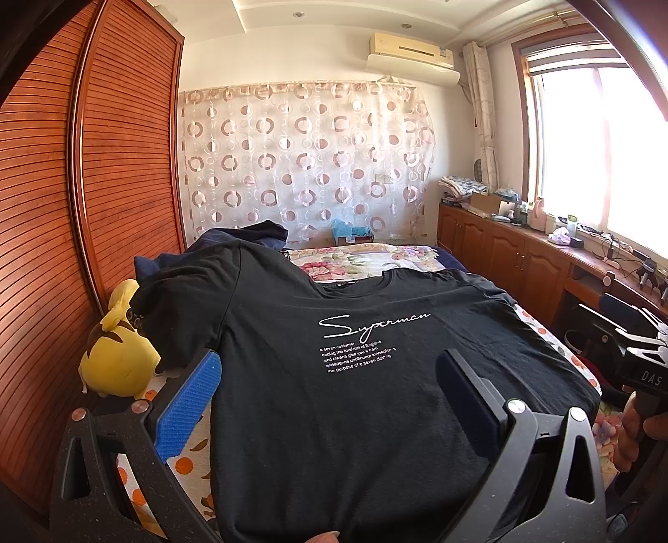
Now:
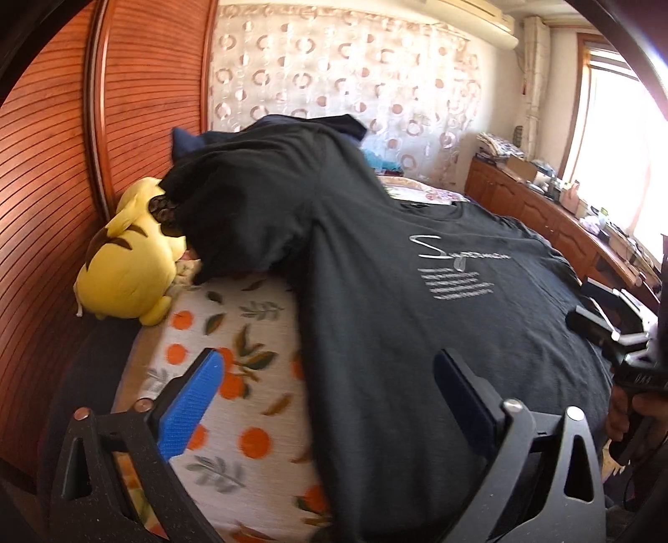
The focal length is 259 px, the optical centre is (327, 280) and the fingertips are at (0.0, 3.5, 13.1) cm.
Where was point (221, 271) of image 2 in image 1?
[170, 365]
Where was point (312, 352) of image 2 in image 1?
[215, 416]
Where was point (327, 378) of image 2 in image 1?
[223, 430]
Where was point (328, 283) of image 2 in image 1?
[231, 371]
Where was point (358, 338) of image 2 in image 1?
[252, 406]
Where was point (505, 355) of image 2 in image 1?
[389, 412]
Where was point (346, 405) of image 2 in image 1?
[233, 447]
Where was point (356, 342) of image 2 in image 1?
[250, 408]
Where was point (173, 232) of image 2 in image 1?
[146, 334]
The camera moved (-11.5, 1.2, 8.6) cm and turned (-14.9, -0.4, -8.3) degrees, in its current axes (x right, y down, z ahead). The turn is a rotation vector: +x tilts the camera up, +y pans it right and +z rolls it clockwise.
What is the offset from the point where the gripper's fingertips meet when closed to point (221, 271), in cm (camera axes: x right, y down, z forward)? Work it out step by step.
Same point in image 1: (170, 365)
Lens distortion: too large to triangulate
Depth ≈ 20.2 cm
Right of the camera ≈ -8.8 cm
Down from the camera ≈ -0.7 cm
Offset = (right, down, depth) − fingertips = (-8.8, -0.7, 20.2) − (0.0, 3.5, 13.1) = (-8.8, -4.2, 7.1) cm
Is that point where the fingertips would close? no
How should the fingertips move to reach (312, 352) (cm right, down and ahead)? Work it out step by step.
Same point in image 1: (215, 416)
Lens distortion: too large to triangulate
Depth ≈ 16.6 cm
Right of the camera = (x − centre x) × depth ÷ focal length = (312 − 327) × 16.6 ÷ 259 = -1.0 cm
Down from the camera = (y − centre y) × depth ÷ focal length = (352 − 280) × 16.6 ÷ 259 = 4.6 cm
Offset = (right, down, depth) − fingertips = (-1.0, 4.6, 16.6) − (0.0, 3.5, 13.1) = (-1.0, 1.1, 3.5) cm
Is that point where the fingertips would close? no
